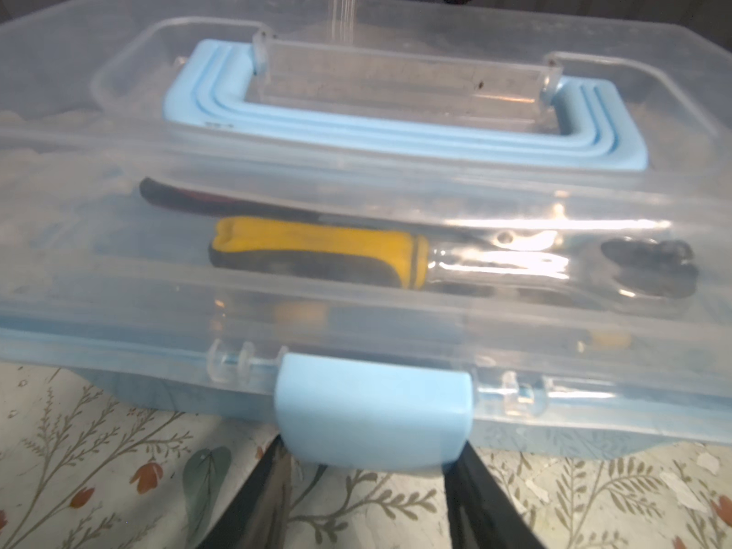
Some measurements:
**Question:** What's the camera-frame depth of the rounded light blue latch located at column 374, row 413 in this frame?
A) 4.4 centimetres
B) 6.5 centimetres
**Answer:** B

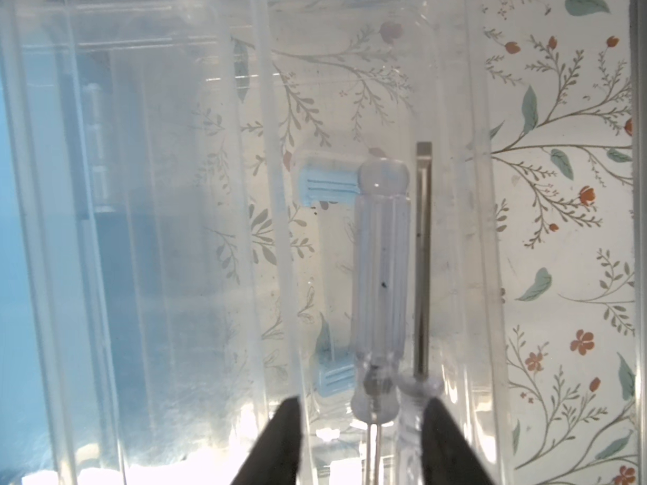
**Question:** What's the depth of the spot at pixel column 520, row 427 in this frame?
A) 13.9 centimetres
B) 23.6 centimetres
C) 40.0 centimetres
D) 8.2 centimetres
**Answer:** B

